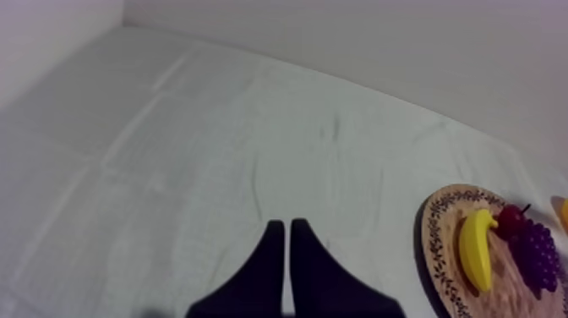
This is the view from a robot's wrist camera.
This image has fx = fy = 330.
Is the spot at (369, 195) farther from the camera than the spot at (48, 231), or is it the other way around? The more distant is the spot at (369, 195).
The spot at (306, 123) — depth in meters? Depth: 0.508 m.
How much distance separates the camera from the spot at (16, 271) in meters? The depth is 0.224 m.
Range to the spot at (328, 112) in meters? Roughly 0.549 m.
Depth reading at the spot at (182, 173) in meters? Roughly 0.377 m.
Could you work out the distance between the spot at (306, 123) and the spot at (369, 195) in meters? I'd say 0.157 m.
